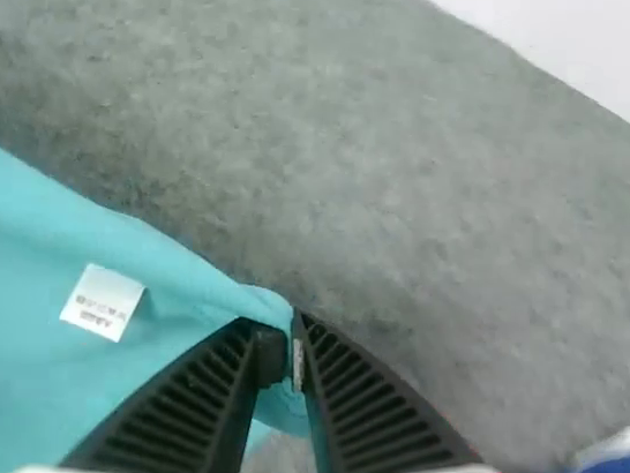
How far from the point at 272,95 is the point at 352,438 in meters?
0.27

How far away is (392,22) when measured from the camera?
38.4 centimetres

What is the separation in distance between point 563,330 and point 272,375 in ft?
0.89

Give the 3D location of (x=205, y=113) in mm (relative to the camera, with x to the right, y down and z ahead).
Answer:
(-65, -73, 310)

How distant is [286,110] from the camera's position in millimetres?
328

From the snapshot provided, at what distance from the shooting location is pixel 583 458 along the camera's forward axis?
0.989 ft

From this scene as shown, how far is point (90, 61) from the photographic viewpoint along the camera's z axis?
0.30 m

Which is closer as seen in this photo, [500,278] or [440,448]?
[440,448]

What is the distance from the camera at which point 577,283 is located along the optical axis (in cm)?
35.1

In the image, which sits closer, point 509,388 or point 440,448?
point 440,448

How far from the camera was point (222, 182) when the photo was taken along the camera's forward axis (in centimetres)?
29.7

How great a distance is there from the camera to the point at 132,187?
280mm

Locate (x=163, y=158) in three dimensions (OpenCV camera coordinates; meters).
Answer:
(-0.085, -0.044, 0.291)

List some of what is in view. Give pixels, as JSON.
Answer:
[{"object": "small white label", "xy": [102, 301]}]

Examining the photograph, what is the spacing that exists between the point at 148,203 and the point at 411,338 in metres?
0.16

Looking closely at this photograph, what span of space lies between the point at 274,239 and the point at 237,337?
175 millimetres

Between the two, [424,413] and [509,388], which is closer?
[424,413]

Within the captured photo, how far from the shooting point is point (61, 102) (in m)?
0.28
